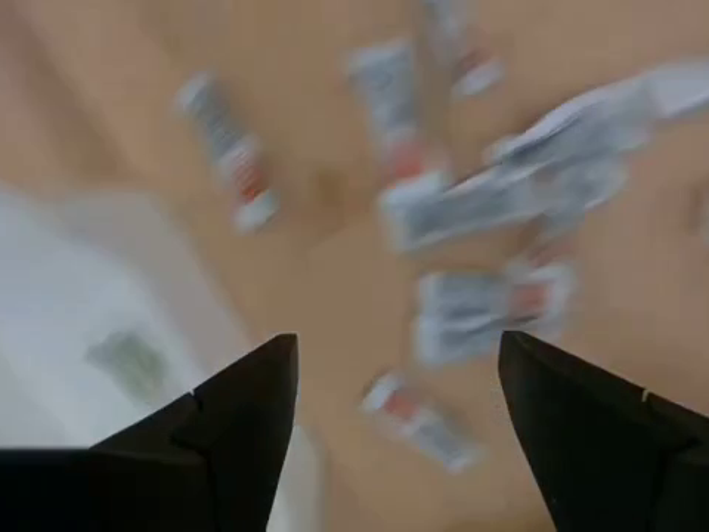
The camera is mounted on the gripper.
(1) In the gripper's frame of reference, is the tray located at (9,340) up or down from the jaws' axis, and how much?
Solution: 6.5cm down
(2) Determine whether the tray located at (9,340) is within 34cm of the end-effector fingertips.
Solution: yes
